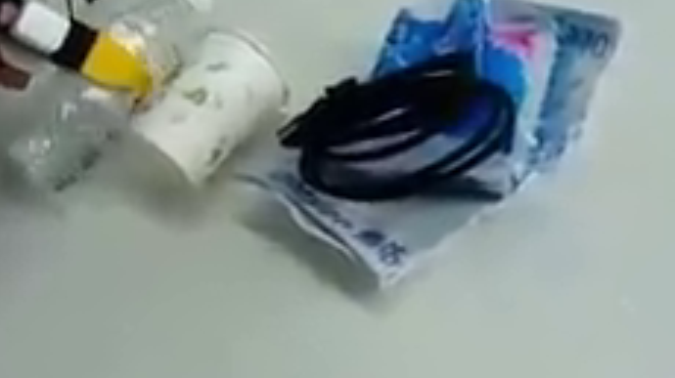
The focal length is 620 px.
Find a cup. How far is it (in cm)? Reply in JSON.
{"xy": [227, 95], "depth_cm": 32.5}
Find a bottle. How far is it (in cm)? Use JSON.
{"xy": [60, 147], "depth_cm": 38.4}
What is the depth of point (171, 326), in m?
0.29
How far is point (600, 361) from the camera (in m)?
0.23
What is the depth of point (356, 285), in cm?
27.9
